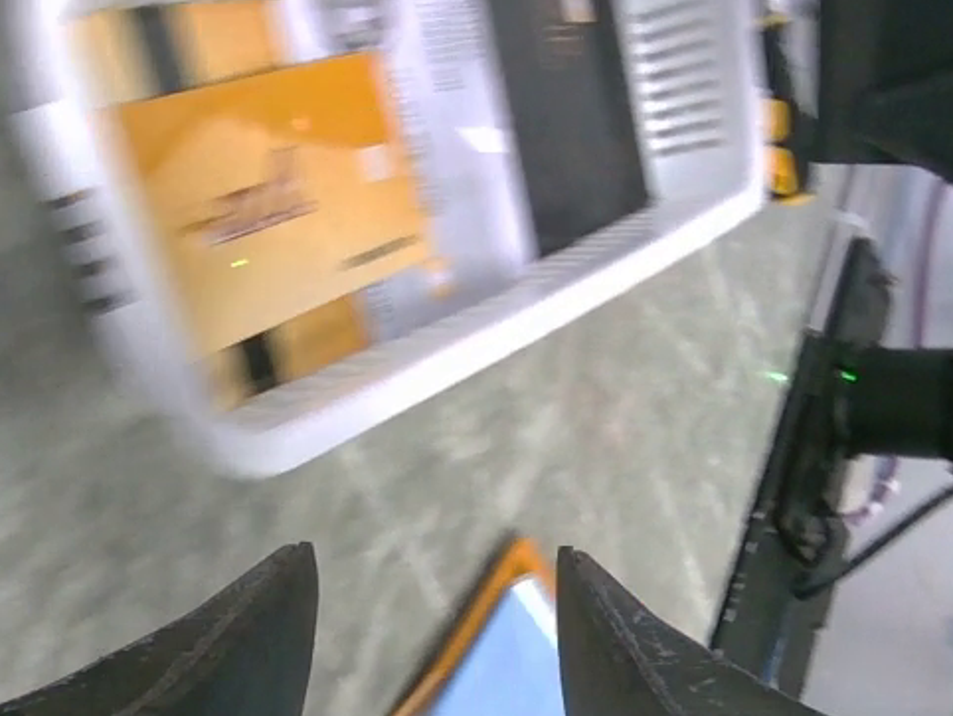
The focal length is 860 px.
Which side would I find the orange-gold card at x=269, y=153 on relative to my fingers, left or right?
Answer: Left
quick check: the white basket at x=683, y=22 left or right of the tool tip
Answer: Right
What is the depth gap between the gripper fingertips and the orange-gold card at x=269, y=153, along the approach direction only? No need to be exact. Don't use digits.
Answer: Ten centimetres
